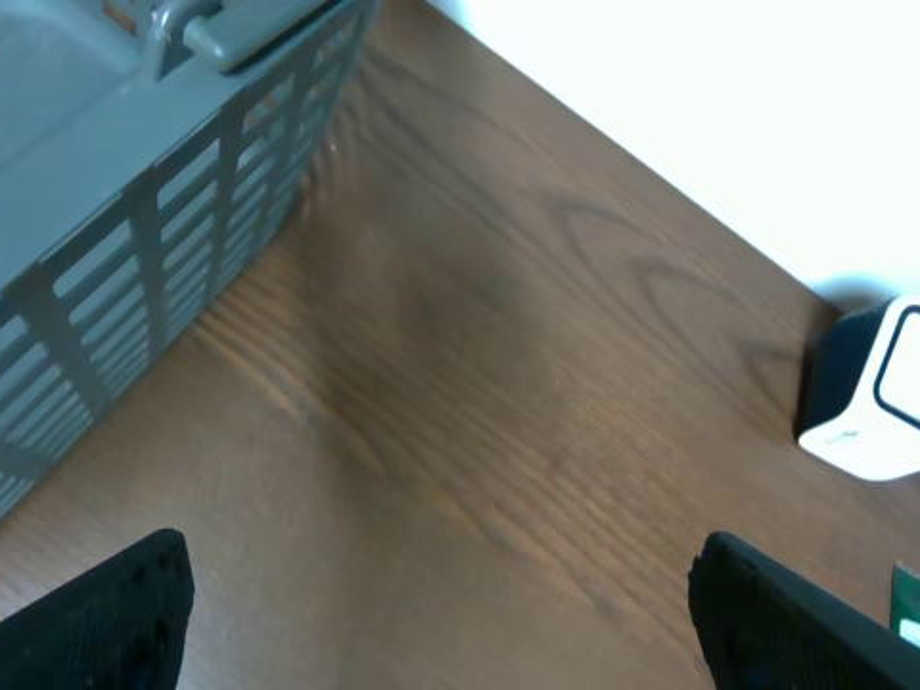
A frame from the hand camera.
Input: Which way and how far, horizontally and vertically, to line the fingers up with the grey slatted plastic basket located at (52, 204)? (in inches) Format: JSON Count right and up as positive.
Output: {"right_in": -2.7, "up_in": 1.8}
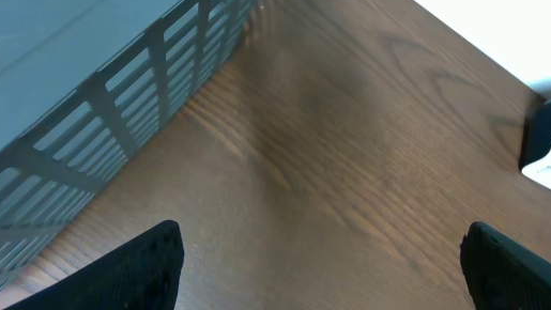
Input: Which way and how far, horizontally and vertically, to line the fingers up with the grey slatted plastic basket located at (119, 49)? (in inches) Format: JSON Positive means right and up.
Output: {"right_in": -2.5, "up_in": 1.7}
